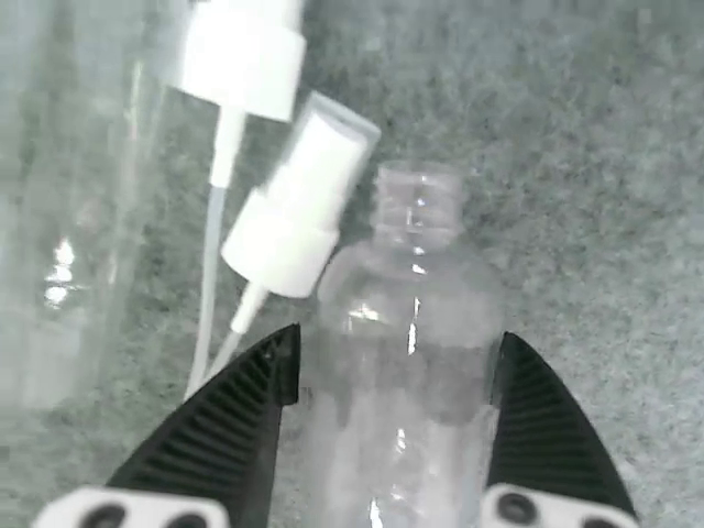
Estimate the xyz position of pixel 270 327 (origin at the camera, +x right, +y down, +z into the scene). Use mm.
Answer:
(-26, 18, 141)

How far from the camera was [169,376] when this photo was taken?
0.14 metres

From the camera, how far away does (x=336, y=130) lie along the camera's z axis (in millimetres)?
110

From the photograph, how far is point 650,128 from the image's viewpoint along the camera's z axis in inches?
4.92

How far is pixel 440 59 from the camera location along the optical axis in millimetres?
118

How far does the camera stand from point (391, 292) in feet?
0.43

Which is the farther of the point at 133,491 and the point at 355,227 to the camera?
the point at 355,227

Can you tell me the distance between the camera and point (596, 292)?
14.0cm

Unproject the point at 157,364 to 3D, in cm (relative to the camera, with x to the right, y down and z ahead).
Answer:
(-5.8, 2.8, 14.3)

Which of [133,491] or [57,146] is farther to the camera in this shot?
[57,146]

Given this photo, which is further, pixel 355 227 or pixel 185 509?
pixel 355 227

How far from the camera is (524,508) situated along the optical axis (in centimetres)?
7.5

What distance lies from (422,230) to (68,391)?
0.11 m

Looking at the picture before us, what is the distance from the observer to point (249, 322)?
0.14 metres

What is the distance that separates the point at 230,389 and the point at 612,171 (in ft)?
0.35

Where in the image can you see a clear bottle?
[406, 285]

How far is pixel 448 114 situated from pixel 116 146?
82 mm
